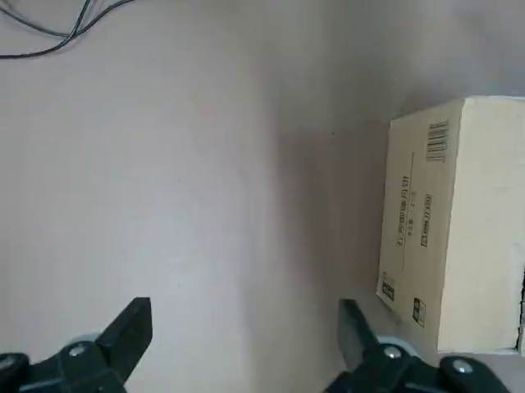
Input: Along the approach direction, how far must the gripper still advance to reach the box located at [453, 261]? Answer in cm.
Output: About 26.1 centimeters.
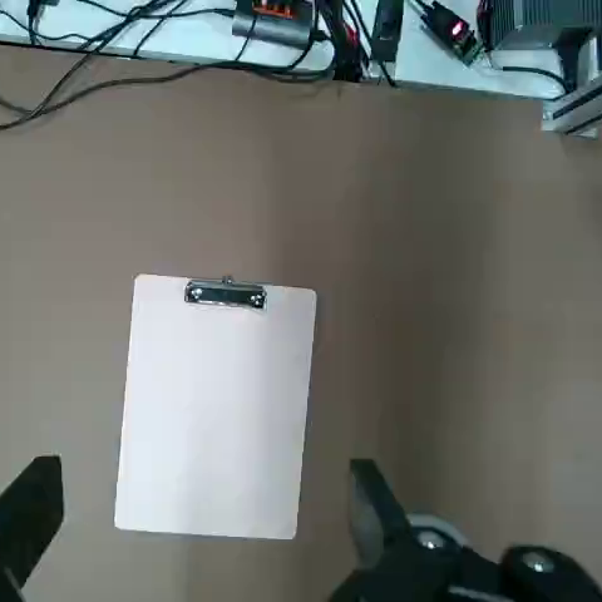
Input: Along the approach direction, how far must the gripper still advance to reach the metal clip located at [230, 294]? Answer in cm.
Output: About 43.9 centimeters.
